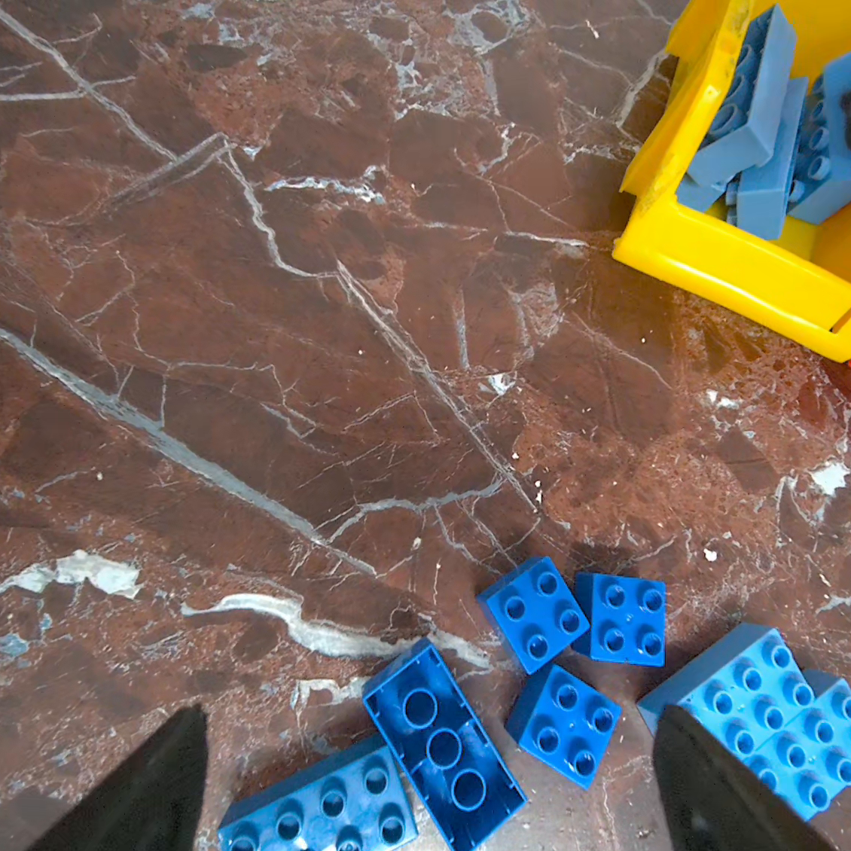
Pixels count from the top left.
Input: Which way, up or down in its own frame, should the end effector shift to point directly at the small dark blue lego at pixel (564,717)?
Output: down
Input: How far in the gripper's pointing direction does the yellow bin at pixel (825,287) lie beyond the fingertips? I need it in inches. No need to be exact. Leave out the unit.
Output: 6
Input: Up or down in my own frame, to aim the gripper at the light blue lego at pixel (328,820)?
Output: down
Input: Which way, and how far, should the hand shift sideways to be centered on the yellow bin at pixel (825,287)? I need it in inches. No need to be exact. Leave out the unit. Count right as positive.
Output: 7
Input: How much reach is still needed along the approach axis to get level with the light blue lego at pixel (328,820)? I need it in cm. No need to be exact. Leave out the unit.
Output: 4
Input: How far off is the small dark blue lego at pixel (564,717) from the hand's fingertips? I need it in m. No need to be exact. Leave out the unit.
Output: 0.12
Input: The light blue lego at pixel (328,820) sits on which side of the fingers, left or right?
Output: left
